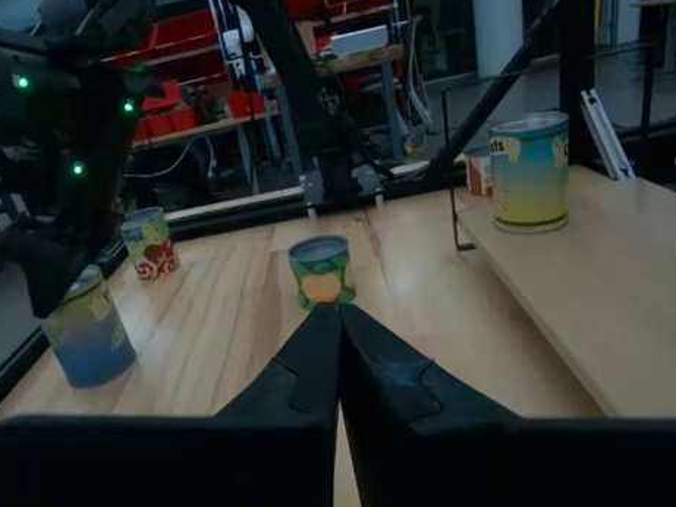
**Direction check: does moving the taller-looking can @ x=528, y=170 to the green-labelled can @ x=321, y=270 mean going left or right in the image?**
left

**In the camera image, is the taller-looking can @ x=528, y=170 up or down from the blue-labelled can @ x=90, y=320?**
up

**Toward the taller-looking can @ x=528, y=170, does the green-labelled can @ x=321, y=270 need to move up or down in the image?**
up

